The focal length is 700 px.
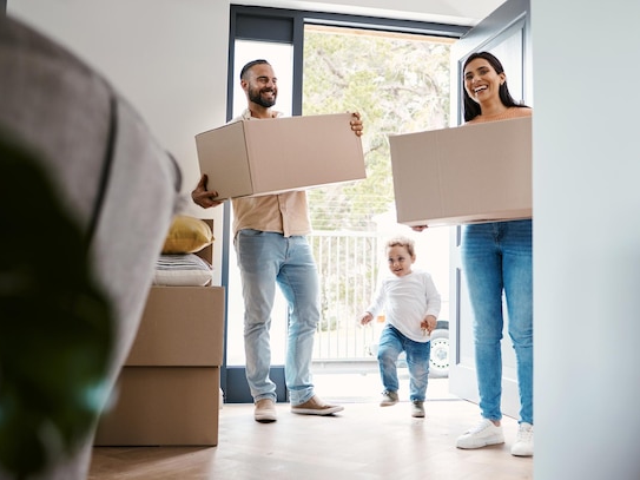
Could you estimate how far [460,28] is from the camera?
3.59 meters

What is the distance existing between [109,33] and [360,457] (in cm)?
213

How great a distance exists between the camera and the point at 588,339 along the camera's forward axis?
1160 mm

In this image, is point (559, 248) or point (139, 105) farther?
point (139, 105)

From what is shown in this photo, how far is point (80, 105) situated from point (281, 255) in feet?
7.68

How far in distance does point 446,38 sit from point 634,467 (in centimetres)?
296

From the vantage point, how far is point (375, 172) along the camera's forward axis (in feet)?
23.3

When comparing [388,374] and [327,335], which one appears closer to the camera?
[388,374]

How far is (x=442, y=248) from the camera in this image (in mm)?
5459

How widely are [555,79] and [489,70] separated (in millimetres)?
1005

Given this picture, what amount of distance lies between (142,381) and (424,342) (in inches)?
48.5

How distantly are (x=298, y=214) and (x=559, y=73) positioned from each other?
162 cm

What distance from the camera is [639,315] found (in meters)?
1.03

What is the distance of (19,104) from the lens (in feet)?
1.29

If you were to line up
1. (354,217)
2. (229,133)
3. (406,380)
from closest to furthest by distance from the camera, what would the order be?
1. (229,133)
2. (406,380)
3. (354,217)

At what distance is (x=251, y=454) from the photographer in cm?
212

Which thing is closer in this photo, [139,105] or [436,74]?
[139,105]

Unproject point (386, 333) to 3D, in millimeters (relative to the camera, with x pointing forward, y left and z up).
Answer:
(2985, -282, -398)

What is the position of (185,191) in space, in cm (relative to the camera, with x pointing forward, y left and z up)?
(312, 60, 22)

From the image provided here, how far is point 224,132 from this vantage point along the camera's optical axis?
2.39 metres

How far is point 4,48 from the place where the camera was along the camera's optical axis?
38 cm

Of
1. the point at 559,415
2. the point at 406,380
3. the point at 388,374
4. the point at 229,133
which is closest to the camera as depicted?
the point at 559,415

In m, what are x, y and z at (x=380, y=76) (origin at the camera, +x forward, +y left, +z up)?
(7.17, -0.62, 1.68)
